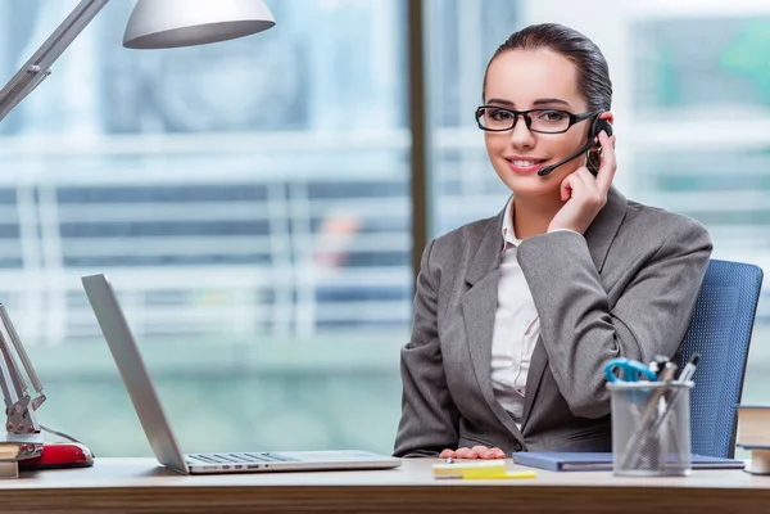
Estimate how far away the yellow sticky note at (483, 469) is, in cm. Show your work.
Endpoints: (432, 470), (534, 471)
Actual size ≈ 9.6 cm
Apparent size = √((534 - 432)² + (471 - 470)²) = 102 px
Focal length ≈ 2800 px
Distance = focal length · actual size / apparent size = 2800 · 9.6 / 102 = 263.5 cm
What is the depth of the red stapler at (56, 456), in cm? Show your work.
Endpoints: (19, 461), (93, 457)
Actual size ≈ 7.8 cm
Apparent size = √((93 - 19)² + (461 - 457)²) = 74 px
Distance = focal length · actual size / apparent size = 2800 · 7.8 / 74 = 295.1 cm
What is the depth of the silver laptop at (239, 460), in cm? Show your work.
Endpoints: (83, 277), (389, 469)
Actual size ≈ 35.7 cm
Apparent size = √((389 - 83)² + (469 - 277)²) = 361 px
Distance = focal length · actual size / apparent size = 2800 · 35.7 / 361 = 276.9 cm
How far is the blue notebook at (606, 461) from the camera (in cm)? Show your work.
Endpoints: (514, 461), (743, 461)
Actual size ≈ 22.3 cm
Apparent size = 743 - 514 = 229 px
Distance = focal length · actual size / apparent size = 2800 · 22.3 / 229 = 272.7 cm
